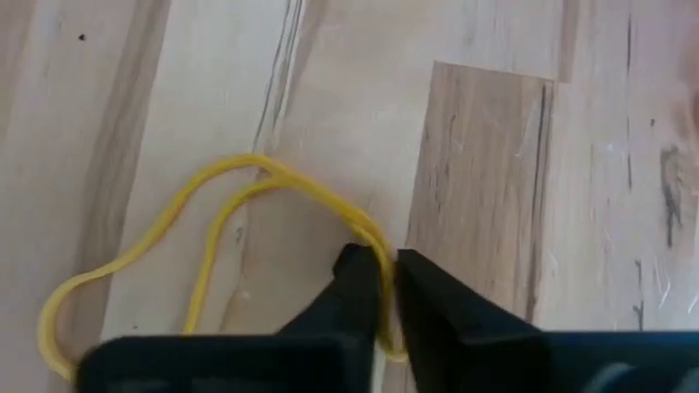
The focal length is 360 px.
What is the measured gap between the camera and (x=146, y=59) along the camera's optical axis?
0.363ft

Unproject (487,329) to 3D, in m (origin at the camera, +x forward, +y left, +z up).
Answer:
(0.059, -0.022, -0.022)

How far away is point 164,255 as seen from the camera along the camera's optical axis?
0.354 ft

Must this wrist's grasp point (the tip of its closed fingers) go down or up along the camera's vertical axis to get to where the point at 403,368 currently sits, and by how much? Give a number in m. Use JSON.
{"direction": "down", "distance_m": 0.033}

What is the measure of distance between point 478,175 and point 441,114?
2.2 cm

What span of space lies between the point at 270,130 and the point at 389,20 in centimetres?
5.1

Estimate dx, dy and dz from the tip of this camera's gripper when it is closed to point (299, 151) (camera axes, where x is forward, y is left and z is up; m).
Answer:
(0.001, 0.028, 0.033)

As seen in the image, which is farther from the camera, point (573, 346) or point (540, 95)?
point (540, 95)

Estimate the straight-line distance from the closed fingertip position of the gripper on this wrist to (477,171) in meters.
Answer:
0.038

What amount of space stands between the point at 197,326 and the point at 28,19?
110 millimetres

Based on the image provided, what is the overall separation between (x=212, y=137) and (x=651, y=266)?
0.464ft

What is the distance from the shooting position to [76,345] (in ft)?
0.351

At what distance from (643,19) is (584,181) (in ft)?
0.182

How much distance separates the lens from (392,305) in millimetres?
106

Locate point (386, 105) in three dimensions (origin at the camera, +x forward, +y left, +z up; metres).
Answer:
(0.110, -0.010, 0.029)

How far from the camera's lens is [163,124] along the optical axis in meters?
0.110

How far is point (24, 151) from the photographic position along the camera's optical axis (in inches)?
4.31

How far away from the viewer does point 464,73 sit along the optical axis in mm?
111

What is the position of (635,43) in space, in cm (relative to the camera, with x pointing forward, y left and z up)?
(11.1, -8.9, 4.9)

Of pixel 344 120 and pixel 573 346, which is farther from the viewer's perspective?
pixel 344 120

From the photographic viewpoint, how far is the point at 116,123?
0.110 m

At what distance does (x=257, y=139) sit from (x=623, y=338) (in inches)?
3.91

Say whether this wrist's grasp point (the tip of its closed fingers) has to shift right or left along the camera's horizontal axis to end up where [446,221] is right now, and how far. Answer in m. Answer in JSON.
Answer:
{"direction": "right", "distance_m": 0.017}

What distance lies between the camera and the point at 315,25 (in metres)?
0.111
